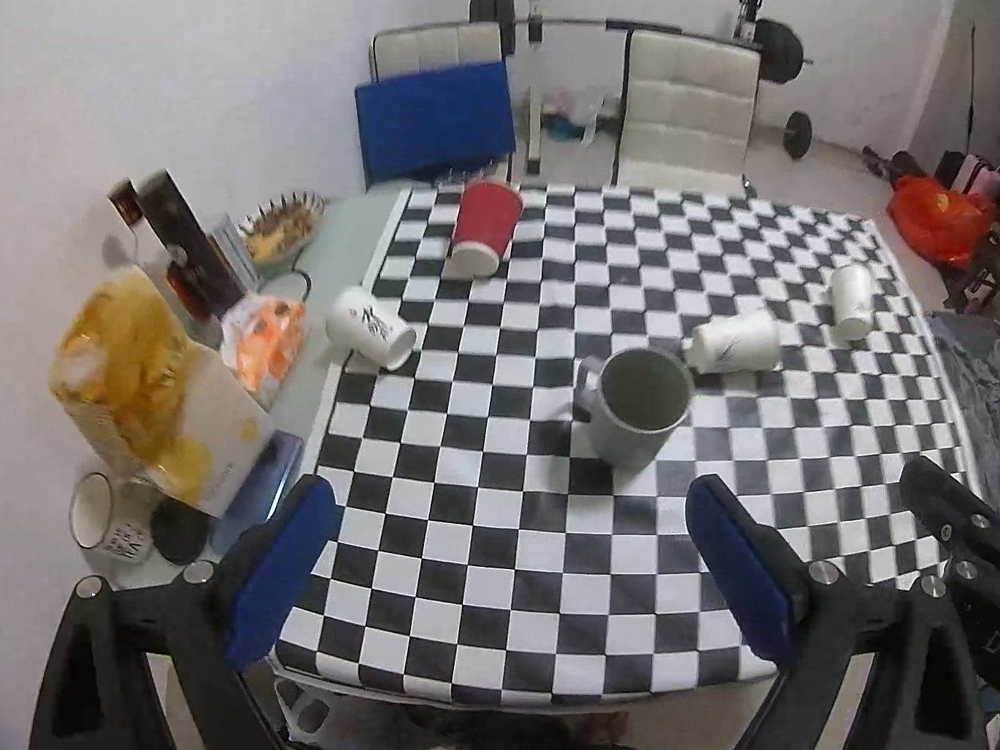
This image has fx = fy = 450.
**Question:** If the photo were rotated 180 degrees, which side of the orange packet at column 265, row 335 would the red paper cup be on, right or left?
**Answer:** Left

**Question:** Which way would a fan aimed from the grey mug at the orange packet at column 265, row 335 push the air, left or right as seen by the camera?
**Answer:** Left

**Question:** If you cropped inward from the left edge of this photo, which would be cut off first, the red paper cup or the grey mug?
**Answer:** The red paper cup

